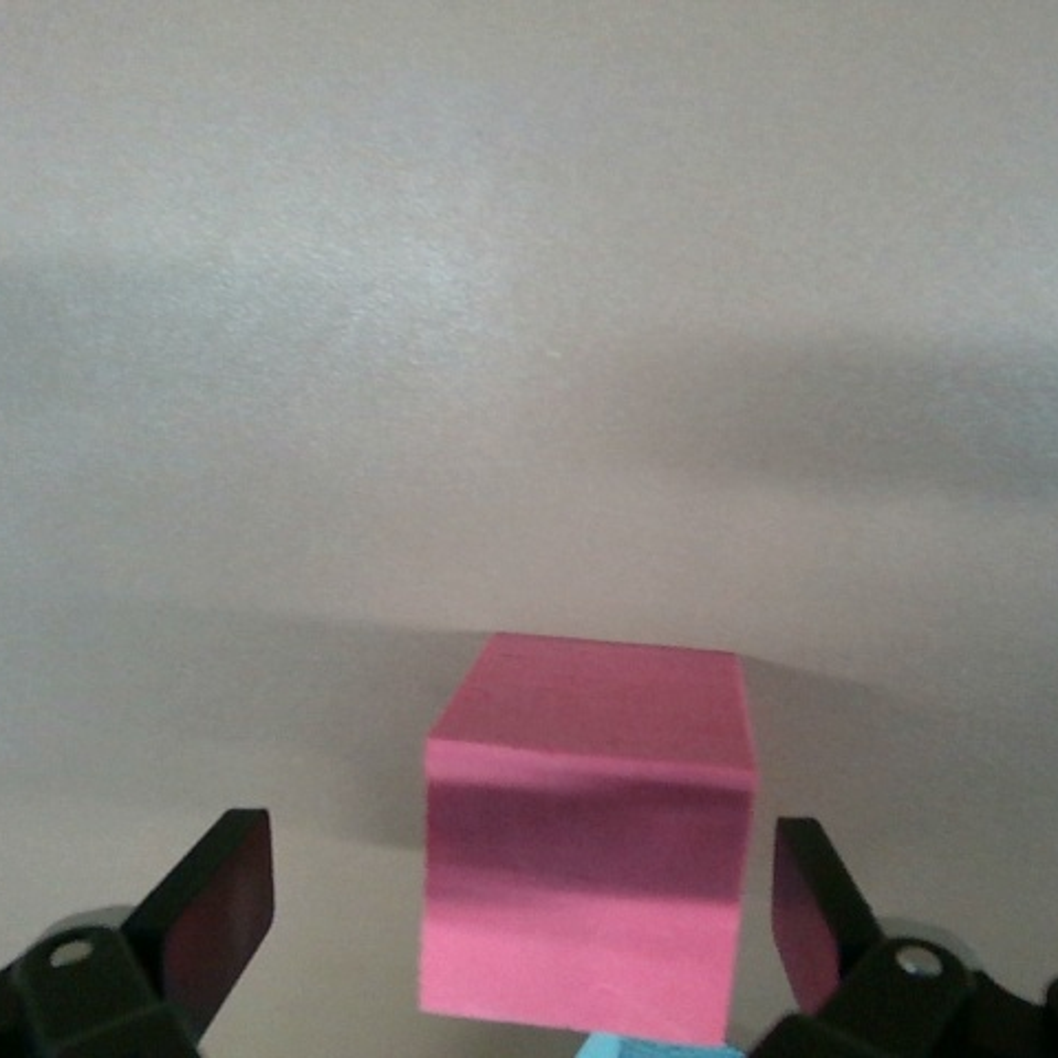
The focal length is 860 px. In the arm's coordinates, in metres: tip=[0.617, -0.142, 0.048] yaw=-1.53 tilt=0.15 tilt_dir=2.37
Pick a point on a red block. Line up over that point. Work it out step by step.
Red block: at (591, 838)
Where the gripper would land: (524, 861)
Gap right in the image ≈ 0.013 m
Gap up in the image ≈ 0.009 m
Image right, in the arm's axes = (cos(yaw), sin(yaw)) = (cos(-1.53), sin(-1.53)) = (0.041, -0.999)
Image up, in the arm's axes = (-sin(yaw), cos(yaw)) = (0.999, 0.041)
Move = gap right × image right + gap up × image up = 0.013 × (0.041, -0.999) + 0.009 × (0.999, 0.041) = (0.010, -0.013) m
New position = tip + move = (0.617, -0.142) + (0.010, -0.013) = (0.627, -0.155) m
Length of the move = √(0.010² + (-0.013)²) = 0.016 m
Lined up to begin with (within 0.02 m)? 0.016 < 0.02, so yes
